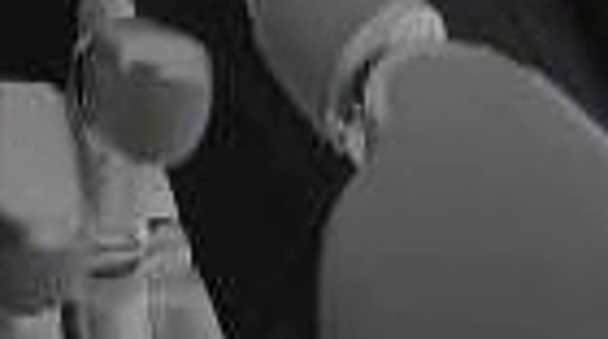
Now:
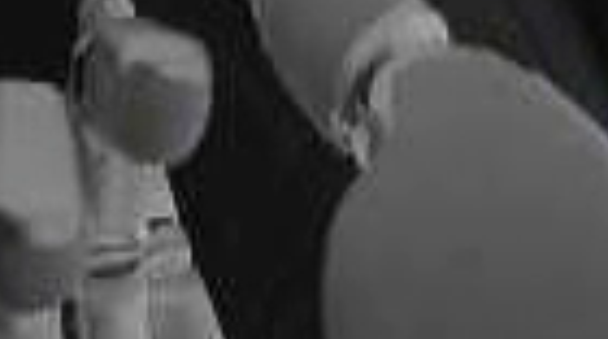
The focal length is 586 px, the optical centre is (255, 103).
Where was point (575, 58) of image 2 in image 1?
[572, 61]
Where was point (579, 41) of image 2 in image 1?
[576, 44]
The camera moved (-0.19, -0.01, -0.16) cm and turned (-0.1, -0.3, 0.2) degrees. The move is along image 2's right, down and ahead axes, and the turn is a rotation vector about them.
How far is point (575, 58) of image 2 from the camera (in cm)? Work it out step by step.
In image 1: (572, 61)
Lens distortion: too large to triangulate
Depth ≈ 225.2 cm
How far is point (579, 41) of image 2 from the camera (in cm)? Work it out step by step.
In image 1: (576, 44)
Lens distortion: too large to triangulate
Depth ≈ 230.9 cm
